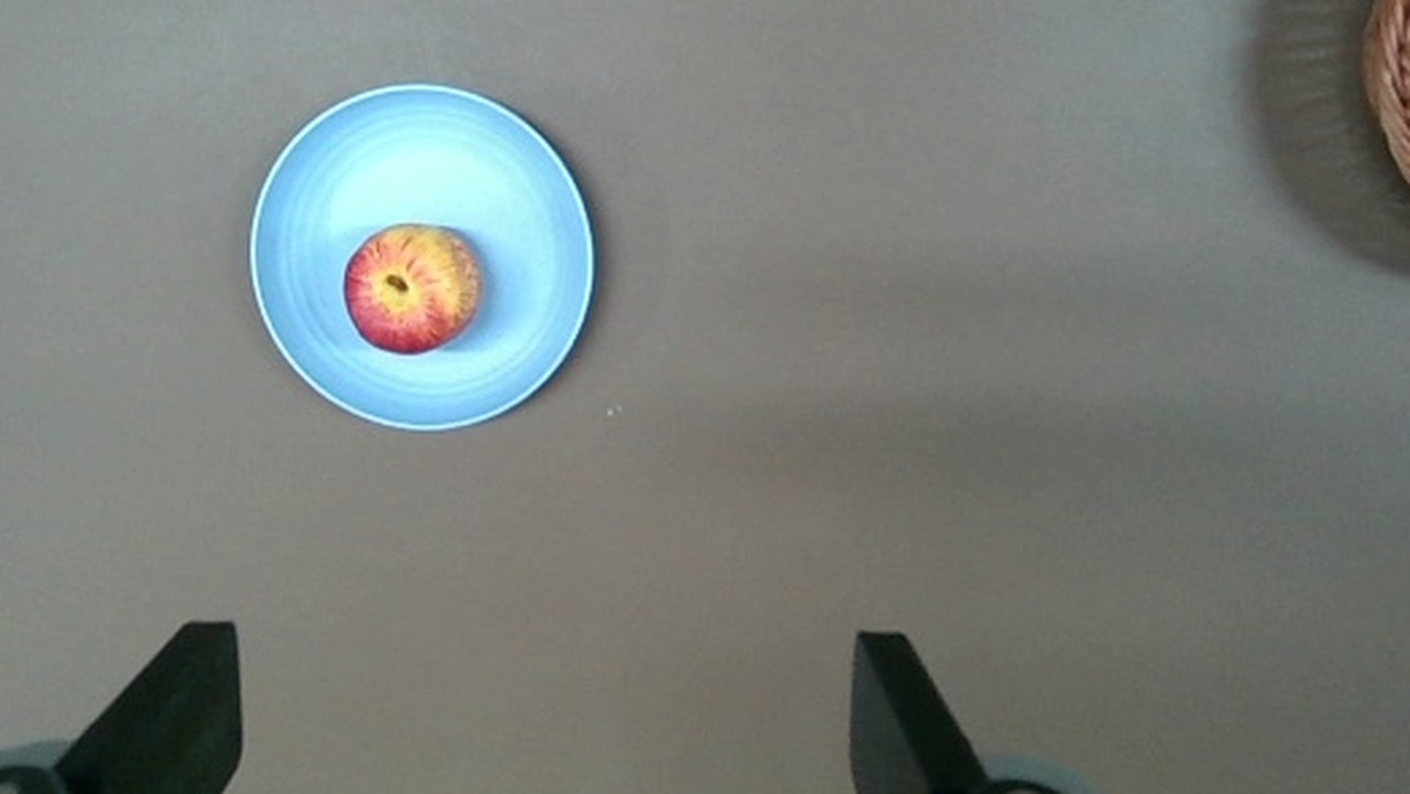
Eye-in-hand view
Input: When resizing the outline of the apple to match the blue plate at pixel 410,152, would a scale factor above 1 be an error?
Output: no
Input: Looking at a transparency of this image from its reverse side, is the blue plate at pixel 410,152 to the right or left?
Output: right
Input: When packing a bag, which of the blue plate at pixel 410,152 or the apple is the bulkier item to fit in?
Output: the blue plate
